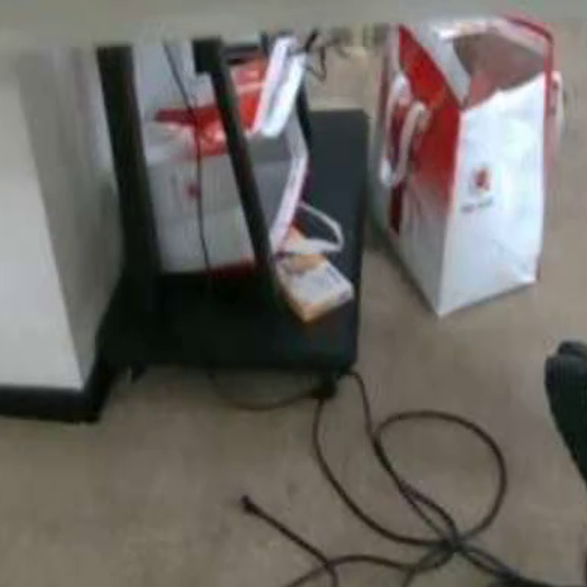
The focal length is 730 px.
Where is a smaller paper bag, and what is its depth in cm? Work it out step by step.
Pixel: (476, 157)
Opposite edges: (373, 159), (548, 170)
Apparent size = √((548 − 373)² + (170 − 159)²) = 175 px
Real size ≈ 28.7 cm
Depth = focal length × real size / apparent size = 730 × 28.7 / 175 = 119.7 cm
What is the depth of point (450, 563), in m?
0.914
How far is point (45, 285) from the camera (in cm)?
107.4
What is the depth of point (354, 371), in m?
1.172
